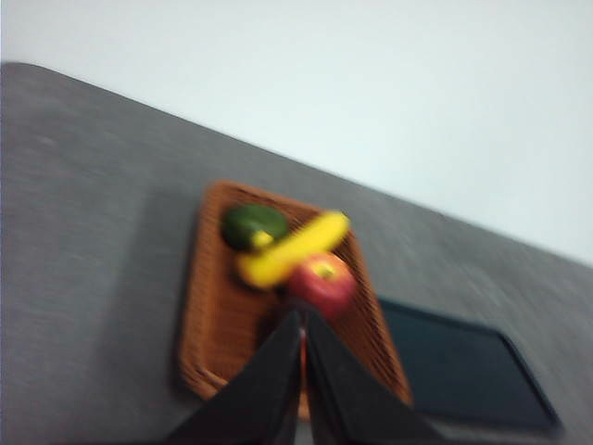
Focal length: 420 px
How far across, left or right, is the brown wicker basket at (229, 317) from the jaws?
1) 74 mm left
2) 74 mm right
1

Determine whether the red apple is positioned to the right of the gripper in the frame.
1) Yes
2) No
1

What advance is still needed to bring the fingertips level with the red apple?
1) 264 mm
2) 409 mm
1

How far ahead along the tool axis is the brown wicker basket from the TCP?
1) 796 mm
2) 251 mm
3) 369 mm
4) 542 mm
2

